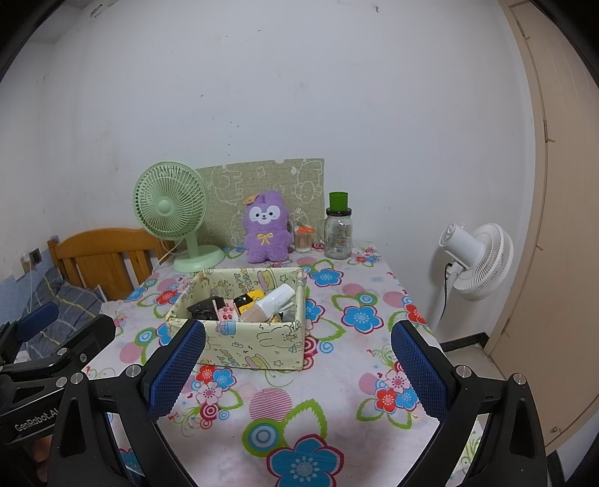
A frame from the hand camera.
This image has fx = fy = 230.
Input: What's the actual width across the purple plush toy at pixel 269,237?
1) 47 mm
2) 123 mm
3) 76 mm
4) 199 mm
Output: 2) 123 mm
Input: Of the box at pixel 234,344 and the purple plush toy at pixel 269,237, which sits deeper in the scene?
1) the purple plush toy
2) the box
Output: 1) the purple plush toy
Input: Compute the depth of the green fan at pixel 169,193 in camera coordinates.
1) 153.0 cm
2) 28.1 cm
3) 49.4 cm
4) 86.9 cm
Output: 3) 49.4 cm
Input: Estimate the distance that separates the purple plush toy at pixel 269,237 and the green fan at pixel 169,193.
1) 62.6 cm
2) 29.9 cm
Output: 2) 29.9 cm
